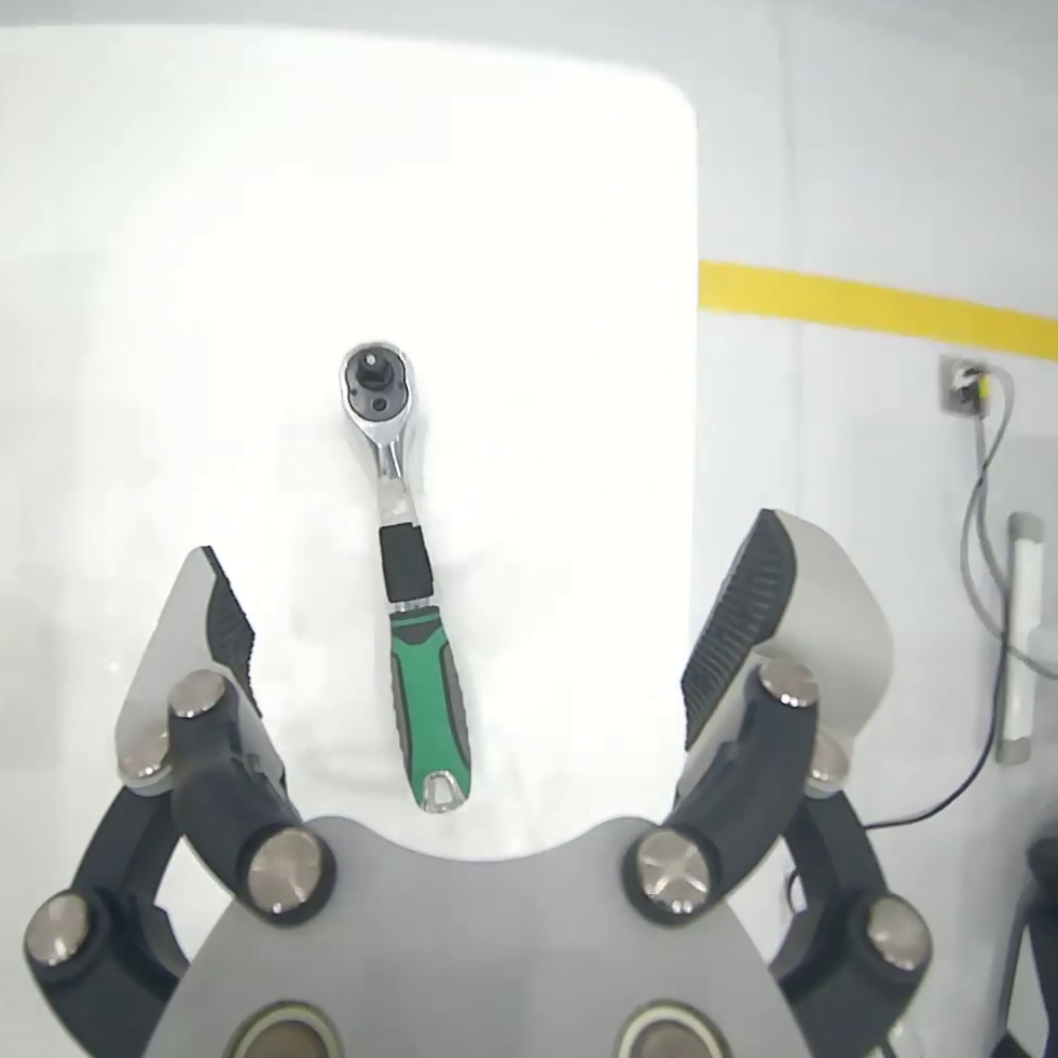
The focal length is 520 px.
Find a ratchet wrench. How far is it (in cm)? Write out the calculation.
Position in the image: (430, 719)
Edge pixels: (370, 343), (443, 811)
Size in the image = sqrt((443 - 370)**2 + (811 - 343)**2) = 474 px
Real size ~ 19.2 cm
Distance from the camera = focal length * real size / size in the image = 520 * 19.2 / 474 = 21.1 cm
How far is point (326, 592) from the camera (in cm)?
23.2
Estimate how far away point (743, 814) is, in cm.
6.4
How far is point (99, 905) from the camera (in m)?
0.065
